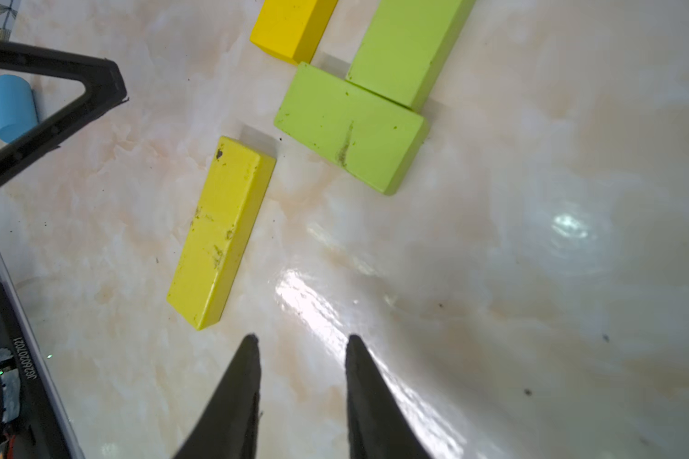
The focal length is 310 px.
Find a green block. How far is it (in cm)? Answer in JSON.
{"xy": [351, 125], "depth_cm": 12.4}
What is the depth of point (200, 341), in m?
0.172
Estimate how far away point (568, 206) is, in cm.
10.0
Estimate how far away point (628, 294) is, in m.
0.092
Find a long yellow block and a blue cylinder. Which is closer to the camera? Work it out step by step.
Long yellow block: at (241, 169), depth ≈ 15.1 cm
Blue cylinder: at (9, 89), depth ≈ 28.6 cm
Compare the depths: 15.1 < 28.6
Answer: long yellow block
